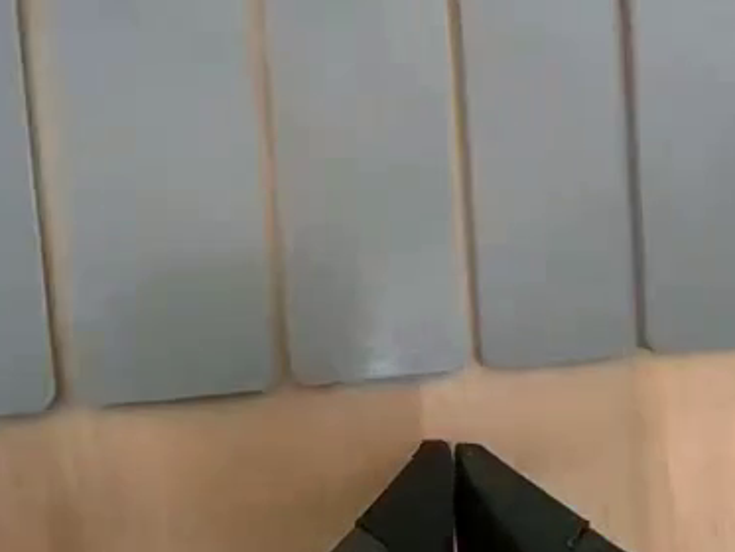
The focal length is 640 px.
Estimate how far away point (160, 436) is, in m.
0.108
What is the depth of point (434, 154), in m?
0.115
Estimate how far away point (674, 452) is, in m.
0.124
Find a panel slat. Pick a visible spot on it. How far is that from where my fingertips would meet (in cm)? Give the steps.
Where the fingertips would meet: pixel (453, 472), depth ≈ 11.0 cm
Panel slat: pixel (154, 117), depth ≈ 10.6 cm
Forward = object depth - fingertip depth = 10.6 - 11.0 = -0.4 cm
Right of the fingertips ≈ -5.0 cm
Down from the fingertips ≈ -6.0 cm
Straight-line distance = √(forward² + right² + down²) = √((-0.4)² + (-5.0)² + (-6.0)²) = 7.8 cm
